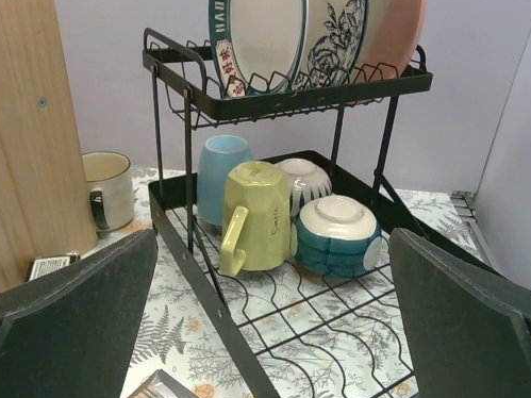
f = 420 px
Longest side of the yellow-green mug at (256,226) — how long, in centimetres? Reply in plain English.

End to end, the yellow-green mug at (256,226) spans about 12.6 cm.

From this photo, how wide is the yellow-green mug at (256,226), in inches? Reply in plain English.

The estimated width of the yellow-green mug at (256,226) is 2.9 in.

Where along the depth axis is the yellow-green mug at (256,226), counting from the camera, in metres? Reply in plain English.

In camera coordinates, the yellow-green mug at (256,226) has a depth of 0.460 m.

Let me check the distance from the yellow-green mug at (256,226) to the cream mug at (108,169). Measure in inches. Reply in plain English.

Measured in 3D, the distance from the yellow-green mug at (256,226) to the cream mug at (108,169) is 10.2 in.

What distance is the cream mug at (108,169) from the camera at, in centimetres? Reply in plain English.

Looking through the camera, the cream mug at (108,169) is about 58.7 cm away.

